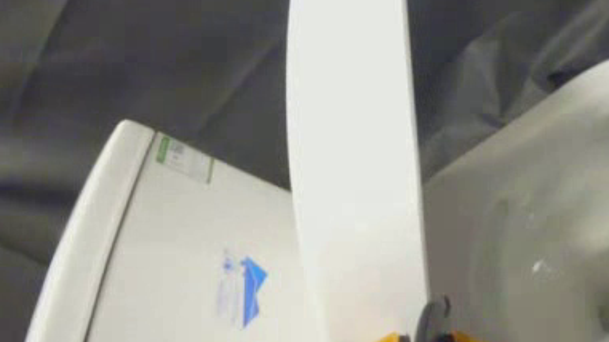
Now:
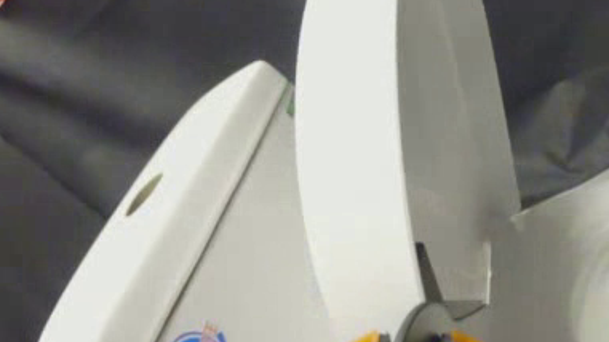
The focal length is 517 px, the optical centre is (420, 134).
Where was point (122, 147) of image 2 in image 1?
hidden
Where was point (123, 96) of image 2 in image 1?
[68, 173]
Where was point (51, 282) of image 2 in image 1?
out of view
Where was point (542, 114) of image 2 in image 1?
[463, 77]
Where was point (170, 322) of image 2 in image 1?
out of view
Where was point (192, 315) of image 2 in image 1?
out of view
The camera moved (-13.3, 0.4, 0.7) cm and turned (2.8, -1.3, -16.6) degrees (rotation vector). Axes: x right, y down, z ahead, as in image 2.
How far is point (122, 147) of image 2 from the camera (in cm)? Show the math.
Same point in image 1: hidden, so can't triangulate
Estimated depth ≈ 107.7 cm
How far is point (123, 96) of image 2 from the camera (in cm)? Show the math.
Same point in image 1: (68, 173)
Lens distortion: too large to triangulate
Estimated depth ≈ 100.9 cm
